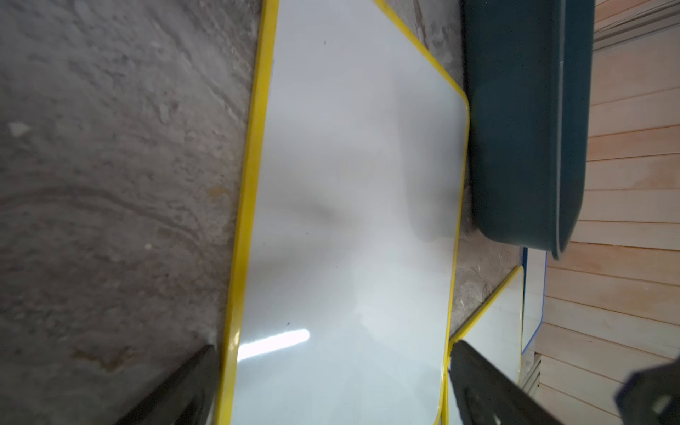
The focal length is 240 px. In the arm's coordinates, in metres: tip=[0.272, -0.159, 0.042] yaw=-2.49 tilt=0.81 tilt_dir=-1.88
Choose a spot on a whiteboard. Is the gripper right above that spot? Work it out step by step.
Whiteboard: pixel (341, 334)
Going straight down, the gripper lands at: (293, 323)
Gap right in the image ~ 0.032 m
Gap up in the image ~ -0.016 m
Image right, in the arm's axes = (cos(yaw), sin(yaw)) = (cos(-2.49), sin(-2.49)) = (-0.795, -0.606)
Image up, in the arm's axes = (-sin(yaw), cos(yaw)) = (0.606, -0.795)
Move = gap right * image right + gap up * image up = 0.032 * (-0.795, -0.606) + (-0.016) * (0.606, -0.795) = (-0.035, -0.007) m
Target = tip + move = (0.272, -0.159) + (-0.035, -0.007) = (0.237, -0.166) m
Length of the move = sqrt((-0.035)**2 + (-0.007)**2) = 0.036 m
Lined up (within 0.02 m)? 0.036 >= 0.02, so no
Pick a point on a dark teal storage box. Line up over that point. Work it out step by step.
Dark teal storage box: pixel (527, 40)
Going straight down, the gripper lands at: (293, 323)
Gap right in the image ~ 0.163 m
Gap up in the image ~ 0.167 m
Image right, in the arm's axes = (cos(yaw), sin(yaw)) = (cos(-2.49), sin(-2.49)) = (-0.795, -0.606)
Image up, in the arm's axes = (-sin(yaw), cos(yaw)) = (0.606, -0.795)
Move = gap right * image right + gap up * image up = 0.163 * (-0.795, -0.606) + 0.167 * (0.606, -0.795) = (-0.028, -0.232) m
Target = tip + move = (0.272, -0.159) + (-0.028, -0.232) = (0.244, -0.391) m
Length of the move = sqrt((-0.028)**2 + (-0.232)**2) = 0.234 m
Lined up already (within 0.02 m)? 0.234 >= 0.02, so no
